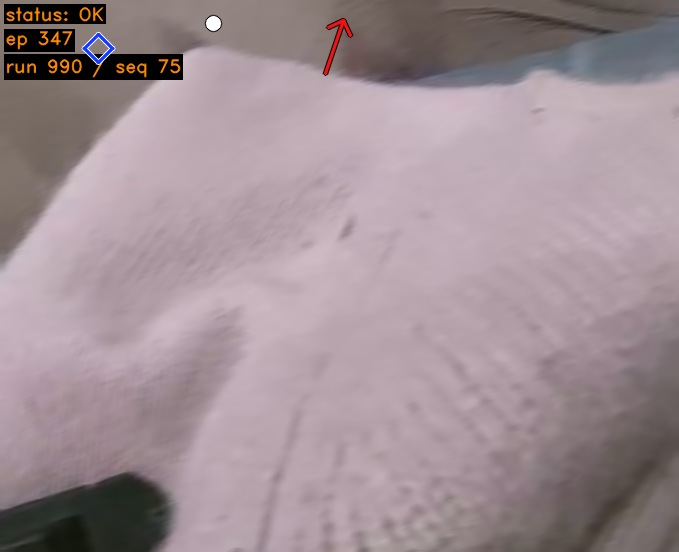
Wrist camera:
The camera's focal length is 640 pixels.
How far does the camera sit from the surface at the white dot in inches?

17.1 inches

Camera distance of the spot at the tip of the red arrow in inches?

15.5 inches

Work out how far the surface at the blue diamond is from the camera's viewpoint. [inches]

18.9 inches

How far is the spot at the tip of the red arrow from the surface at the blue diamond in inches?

8.4 inches

